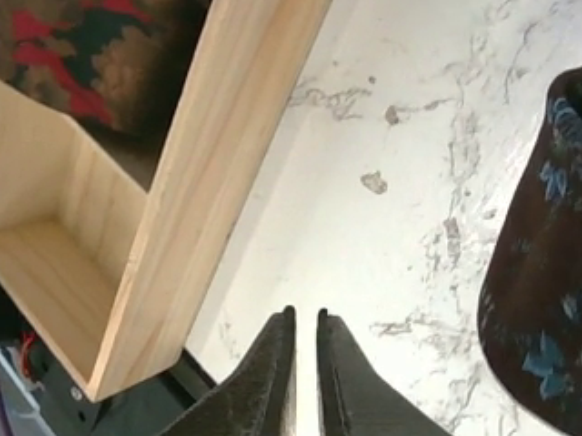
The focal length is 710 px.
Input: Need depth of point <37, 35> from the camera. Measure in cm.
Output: About 24.4 centimeters
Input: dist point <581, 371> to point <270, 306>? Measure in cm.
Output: About 17.9 centimeters
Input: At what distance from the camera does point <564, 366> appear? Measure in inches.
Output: About 5.4 inches
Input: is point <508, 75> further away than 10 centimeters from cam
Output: Yes
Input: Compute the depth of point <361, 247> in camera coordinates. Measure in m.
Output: About 0.263 meters
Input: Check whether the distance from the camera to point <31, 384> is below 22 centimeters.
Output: No
